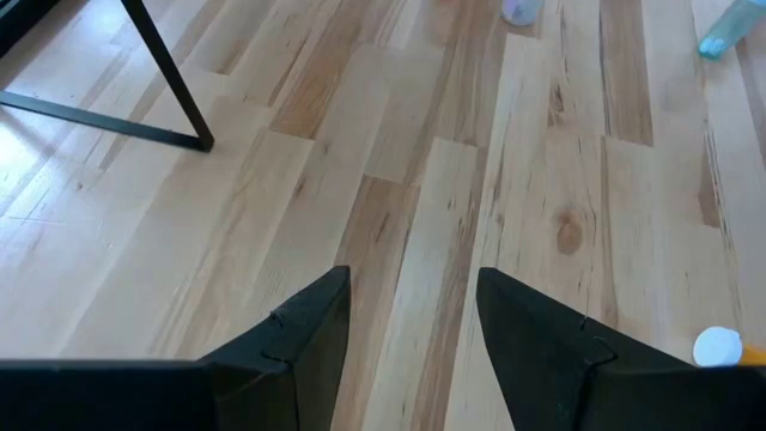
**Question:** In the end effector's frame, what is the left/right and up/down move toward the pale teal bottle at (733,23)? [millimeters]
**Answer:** Go 293mm right and 101mm up.

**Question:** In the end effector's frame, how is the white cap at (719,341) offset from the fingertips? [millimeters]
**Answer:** Move 187mm right, 90mm down and 92mm forward.

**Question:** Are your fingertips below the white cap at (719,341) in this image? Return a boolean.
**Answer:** False.

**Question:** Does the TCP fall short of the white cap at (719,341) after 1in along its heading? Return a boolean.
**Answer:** true

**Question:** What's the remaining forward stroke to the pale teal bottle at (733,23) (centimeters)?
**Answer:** It's 28.0cm.

